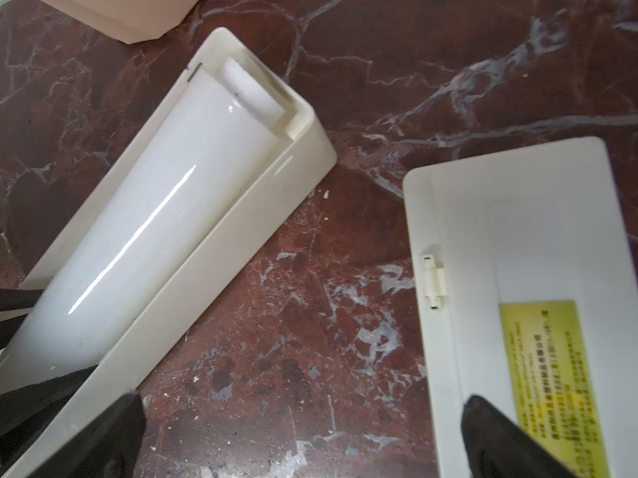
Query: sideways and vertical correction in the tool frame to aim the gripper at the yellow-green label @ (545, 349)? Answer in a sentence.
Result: The alignment correction needed for the yellow-green label @ (545, 349) in the gripper's own frame is 0.111 m right and 0.024 m down.
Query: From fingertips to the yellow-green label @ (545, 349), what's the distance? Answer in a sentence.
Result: The gap between the jaw tips and the yellow-green label @ (545, 349) is about 0.122 m.
